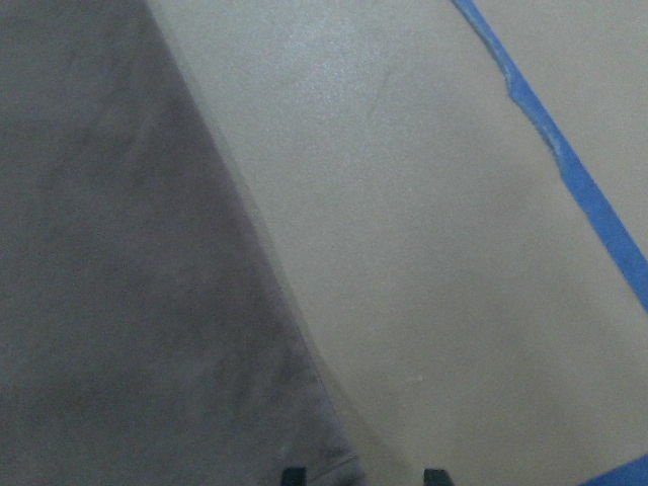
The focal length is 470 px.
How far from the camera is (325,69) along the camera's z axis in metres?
0.21

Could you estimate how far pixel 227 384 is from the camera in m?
0.18

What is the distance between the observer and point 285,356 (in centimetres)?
17.6

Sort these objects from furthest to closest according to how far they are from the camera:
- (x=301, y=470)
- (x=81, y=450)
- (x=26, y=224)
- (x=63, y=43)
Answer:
(x=63, y=43) → (x=26, y=224) → (x=81, y=450) → (x=301, y=470)

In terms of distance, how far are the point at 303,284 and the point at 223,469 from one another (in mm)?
73

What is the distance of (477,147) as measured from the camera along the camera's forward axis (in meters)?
0.19

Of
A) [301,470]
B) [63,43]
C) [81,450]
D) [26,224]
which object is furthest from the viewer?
[63,43]

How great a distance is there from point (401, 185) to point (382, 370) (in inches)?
2.84

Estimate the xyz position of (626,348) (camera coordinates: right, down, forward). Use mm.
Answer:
(104, 37, 161)

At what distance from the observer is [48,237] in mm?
204

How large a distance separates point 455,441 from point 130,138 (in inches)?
7.22

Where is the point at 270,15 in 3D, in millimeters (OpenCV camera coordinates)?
(-26, -106, 219)

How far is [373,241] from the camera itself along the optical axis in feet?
0.60

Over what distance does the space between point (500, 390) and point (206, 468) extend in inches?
4.27

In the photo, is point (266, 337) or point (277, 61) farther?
point (277, 61)

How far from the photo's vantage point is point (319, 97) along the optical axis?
0.20 m

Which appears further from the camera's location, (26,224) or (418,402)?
(26,224)

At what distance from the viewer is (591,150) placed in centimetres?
18.1

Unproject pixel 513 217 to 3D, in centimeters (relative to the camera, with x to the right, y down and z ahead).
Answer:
(7.2, -0.9, 17.8)

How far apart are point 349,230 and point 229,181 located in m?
0.06

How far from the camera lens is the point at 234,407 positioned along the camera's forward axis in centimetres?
17.3

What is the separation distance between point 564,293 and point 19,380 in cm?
21.3
